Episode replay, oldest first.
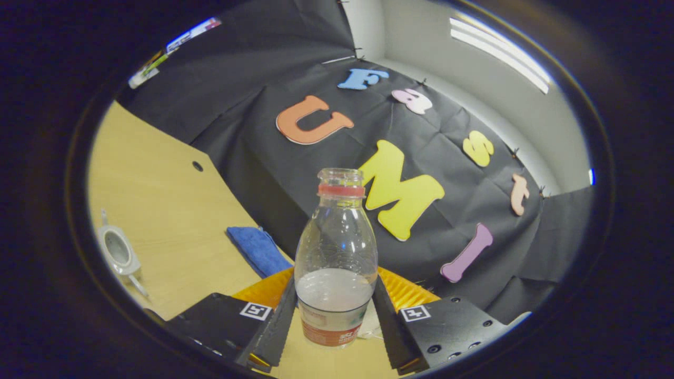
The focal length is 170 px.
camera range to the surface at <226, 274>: 25.9 centimeters
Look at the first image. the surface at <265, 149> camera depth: 69.1 centimeters
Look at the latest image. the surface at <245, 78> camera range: 62.6 centimeters
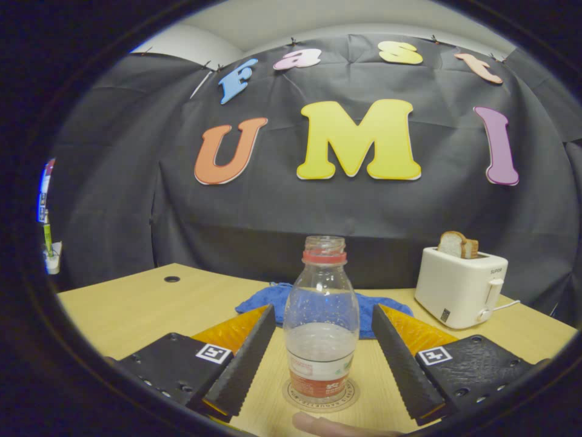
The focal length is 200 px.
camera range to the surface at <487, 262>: 21.0 centimeters
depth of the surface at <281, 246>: 59.0 centimeters
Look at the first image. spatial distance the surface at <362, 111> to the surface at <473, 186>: 69.2 centimeters
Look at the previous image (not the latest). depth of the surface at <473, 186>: 61.2 centimeters
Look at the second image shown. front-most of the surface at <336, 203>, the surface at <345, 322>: the surface at <345, 322>
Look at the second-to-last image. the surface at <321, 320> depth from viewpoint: 8.8 centimeters
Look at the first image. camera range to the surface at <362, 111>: 76.2 centimeters
